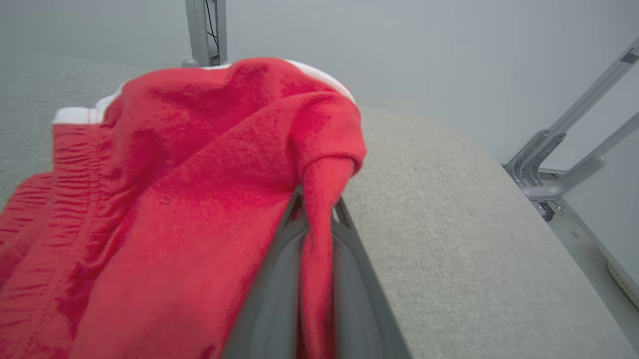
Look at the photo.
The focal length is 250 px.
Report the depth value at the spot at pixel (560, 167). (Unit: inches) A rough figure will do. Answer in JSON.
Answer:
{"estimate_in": 34}
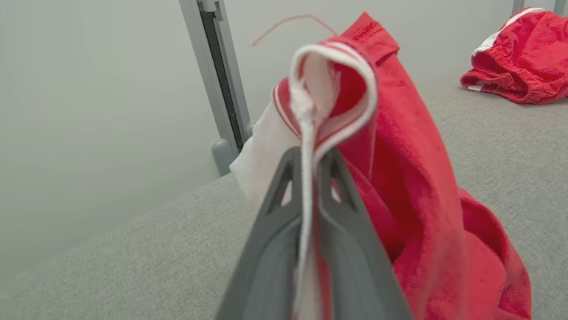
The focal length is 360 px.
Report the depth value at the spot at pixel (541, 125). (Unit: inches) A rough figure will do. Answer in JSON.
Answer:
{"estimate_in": 16}
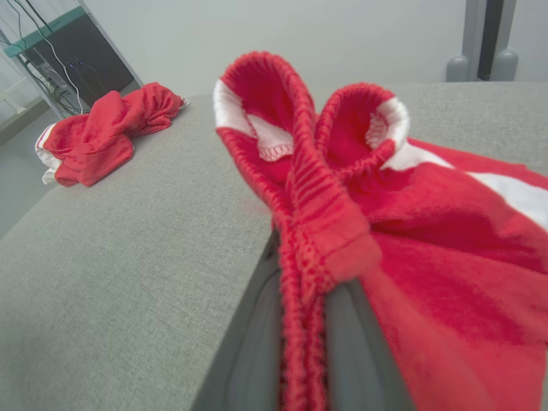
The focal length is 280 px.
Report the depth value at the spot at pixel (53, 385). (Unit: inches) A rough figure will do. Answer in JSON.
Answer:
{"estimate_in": 9}
